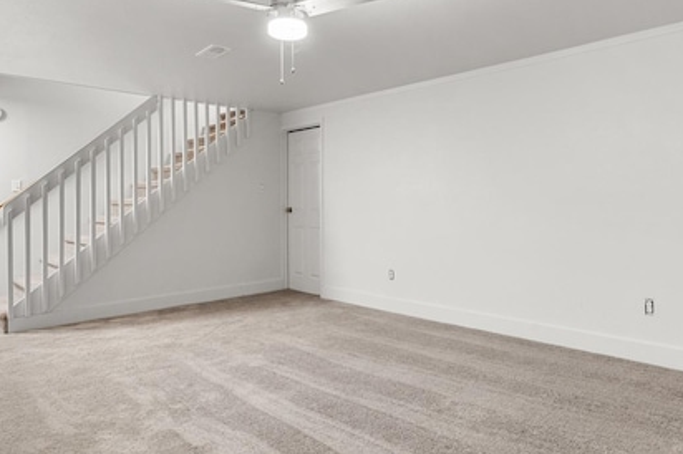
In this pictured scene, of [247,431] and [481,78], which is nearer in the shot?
[247,431]

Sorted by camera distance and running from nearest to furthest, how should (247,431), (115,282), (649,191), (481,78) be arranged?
1. (247,431)
2. (649,191)
3. (481,78)
4. (115,282)

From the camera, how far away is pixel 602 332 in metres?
3.81

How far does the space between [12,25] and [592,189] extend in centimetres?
425

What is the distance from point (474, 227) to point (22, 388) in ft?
11.9

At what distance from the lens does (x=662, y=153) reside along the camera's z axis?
344 cm

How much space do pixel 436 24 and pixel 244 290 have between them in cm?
425

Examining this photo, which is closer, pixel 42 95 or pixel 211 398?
pixel 211 398

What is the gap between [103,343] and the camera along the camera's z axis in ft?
14.5

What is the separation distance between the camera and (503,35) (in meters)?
3.57

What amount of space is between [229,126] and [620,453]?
5391 mm

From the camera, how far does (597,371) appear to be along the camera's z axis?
3.42 m

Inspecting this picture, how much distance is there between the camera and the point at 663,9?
9.99 feet

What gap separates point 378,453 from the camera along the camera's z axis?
7.97ft

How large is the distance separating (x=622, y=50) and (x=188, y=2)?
304cm

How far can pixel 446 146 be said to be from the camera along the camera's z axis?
4880 mm

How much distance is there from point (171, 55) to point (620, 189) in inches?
142

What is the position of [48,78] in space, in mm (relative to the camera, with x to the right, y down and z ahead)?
(-2715, -1394, 4847)

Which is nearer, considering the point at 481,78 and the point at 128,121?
the point at 481,78

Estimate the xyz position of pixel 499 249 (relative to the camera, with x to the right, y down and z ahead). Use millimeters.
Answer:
(1416, 193, 4475)

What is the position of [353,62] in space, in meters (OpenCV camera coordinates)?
(0.11, -1.40, 4.24)

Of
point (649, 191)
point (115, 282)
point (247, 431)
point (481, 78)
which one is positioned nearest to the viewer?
point (247, 431)

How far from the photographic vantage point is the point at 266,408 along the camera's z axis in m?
2.98
